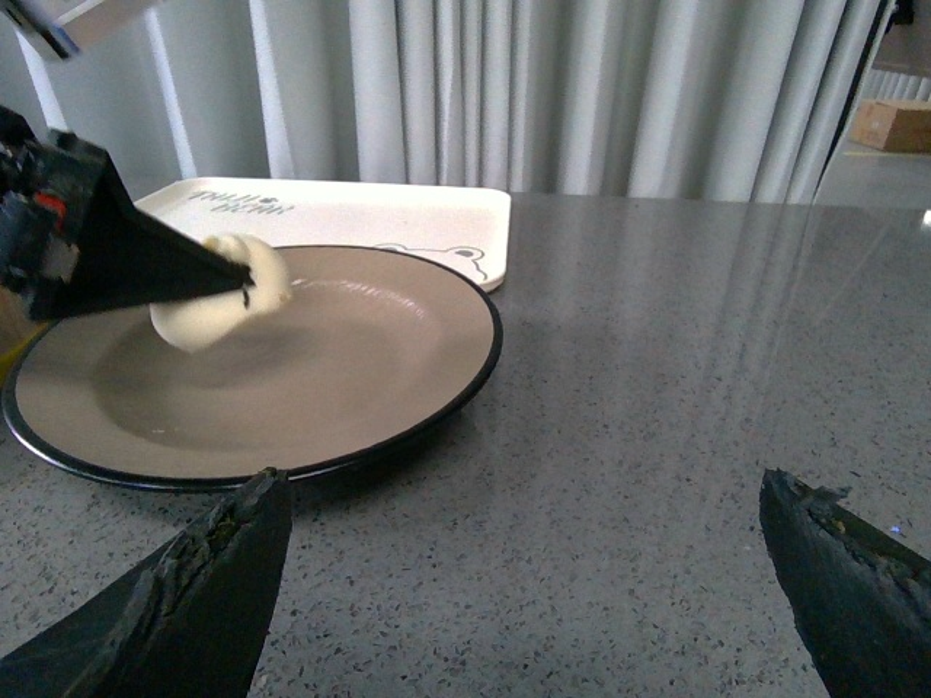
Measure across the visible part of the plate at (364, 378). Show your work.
Actual size ~ 21.1 cm
Opposite edges: (18, 440), (495, 309)
Size in the image = sqrt((495 - 18)**2 + (440 - 309)**2) = 495 px
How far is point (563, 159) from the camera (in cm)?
70.3
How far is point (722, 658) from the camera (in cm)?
19.4
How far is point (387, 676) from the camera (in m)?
0.186
